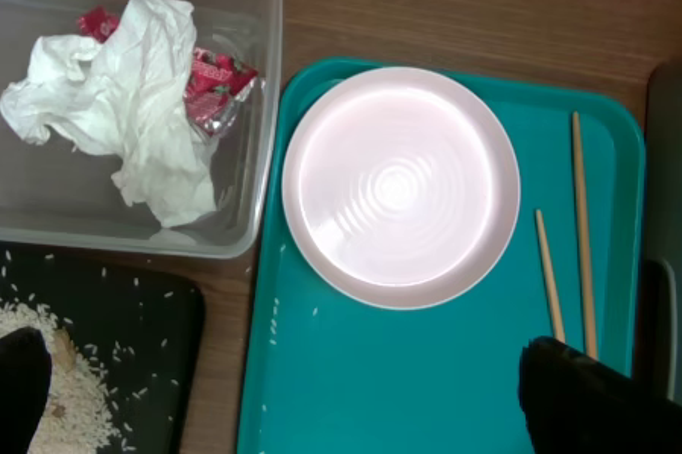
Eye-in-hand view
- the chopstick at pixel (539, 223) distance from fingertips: 374 millimetres
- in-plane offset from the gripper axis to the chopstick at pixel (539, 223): 209 millimetres to the right, then 137 millimetres down
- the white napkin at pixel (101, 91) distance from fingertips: 298 millimetres
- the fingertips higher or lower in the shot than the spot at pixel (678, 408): higher
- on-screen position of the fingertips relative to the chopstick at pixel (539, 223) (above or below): below
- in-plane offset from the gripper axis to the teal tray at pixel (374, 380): 69 millimetres to the right, then 238 millimetres down
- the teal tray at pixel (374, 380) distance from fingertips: 324 millimetres
